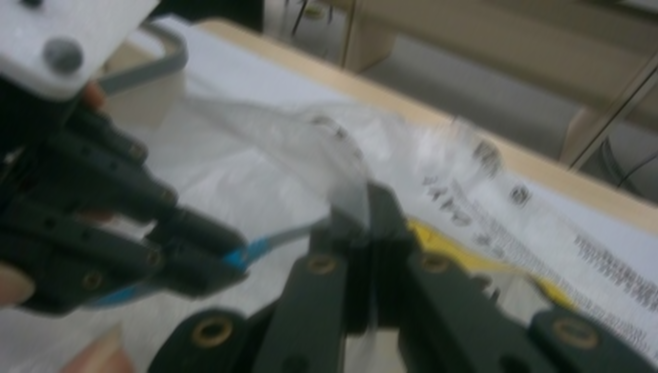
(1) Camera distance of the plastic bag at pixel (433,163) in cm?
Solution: 32.3 cm
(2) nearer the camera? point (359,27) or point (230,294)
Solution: point (230,294)
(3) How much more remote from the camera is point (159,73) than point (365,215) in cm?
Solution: 19.8 cm
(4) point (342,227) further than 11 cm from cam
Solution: no
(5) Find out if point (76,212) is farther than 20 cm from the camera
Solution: no
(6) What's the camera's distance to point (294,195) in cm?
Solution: 30.4 cm
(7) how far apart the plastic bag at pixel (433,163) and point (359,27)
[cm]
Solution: 160.1 cm
